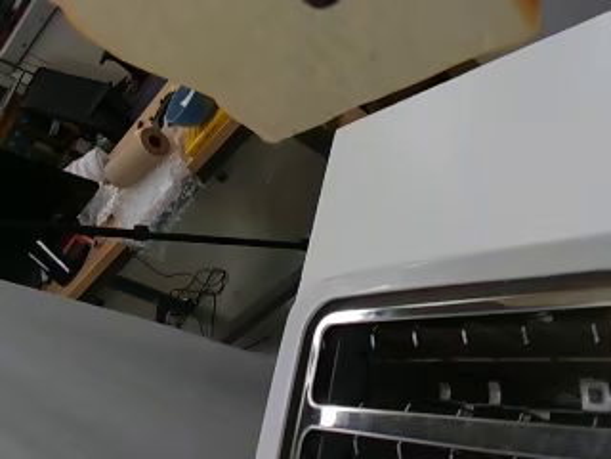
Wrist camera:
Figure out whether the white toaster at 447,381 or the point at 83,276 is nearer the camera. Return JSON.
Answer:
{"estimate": "white toaster at 447,381"}
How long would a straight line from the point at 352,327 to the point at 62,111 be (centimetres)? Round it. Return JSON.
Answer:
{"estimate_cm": 330}
